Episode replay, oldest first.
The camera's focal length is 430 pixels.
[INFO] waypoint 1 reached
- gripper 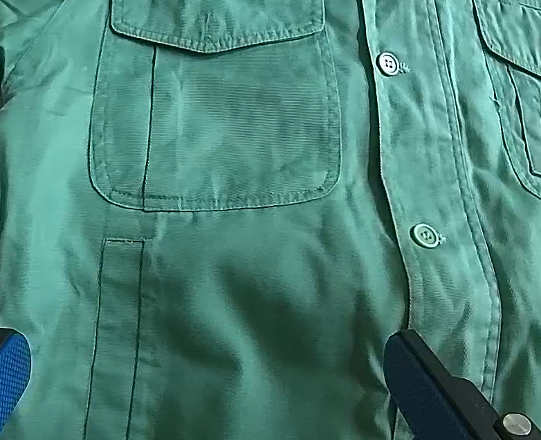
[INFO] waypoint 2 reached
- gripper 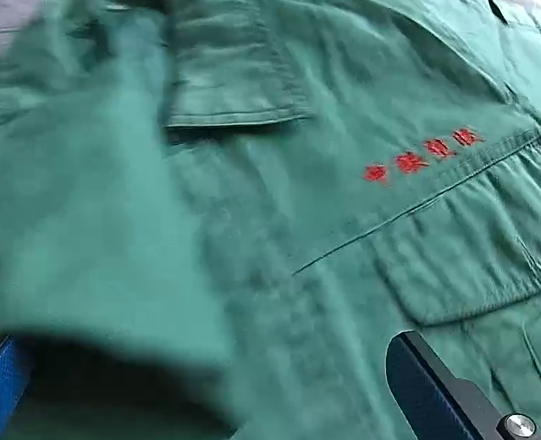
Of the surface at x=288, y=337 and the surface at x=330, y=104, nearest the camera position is the surface at x=288, y=337.
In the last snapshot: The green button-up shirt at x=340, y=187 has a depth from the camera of 17.2 centimetres.
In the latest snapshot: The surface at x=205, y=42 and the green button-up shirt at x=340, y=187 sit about 10.7 centimetres from each other.
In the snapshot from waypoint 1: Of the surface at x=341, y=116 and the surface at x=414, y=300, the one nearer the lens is the surface at x=414, y=300.
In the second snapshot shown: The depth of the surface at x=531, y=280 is 15.7 centimetres.
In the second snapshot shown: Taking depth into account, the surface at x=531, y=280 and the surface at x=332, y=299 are 9.0 centimetres apart.
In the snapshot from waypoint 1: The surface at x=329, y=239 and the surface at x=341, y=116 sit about 7.1 centimetres from each other.
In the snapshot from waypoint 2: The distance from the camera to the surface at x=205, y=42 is 20.9 centimetres.
